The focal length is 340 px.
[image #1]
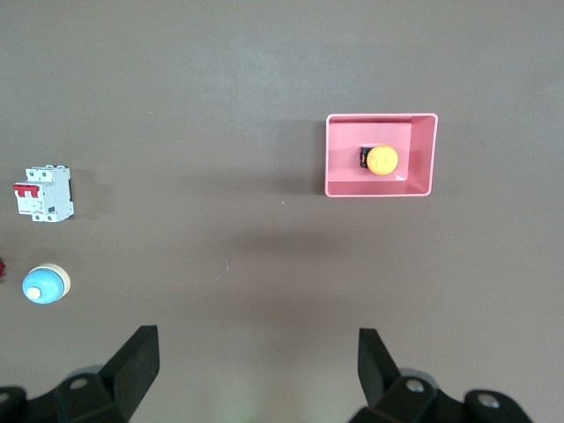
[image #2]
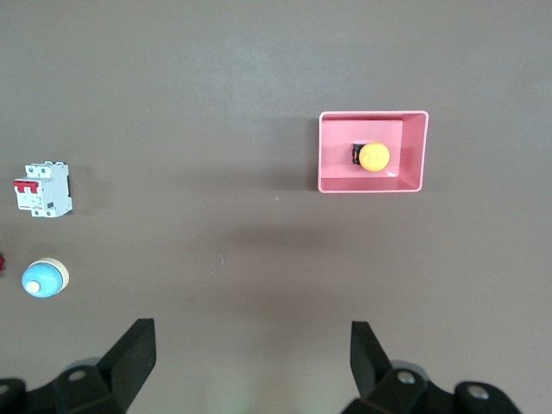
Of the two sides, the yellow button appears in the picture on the right.
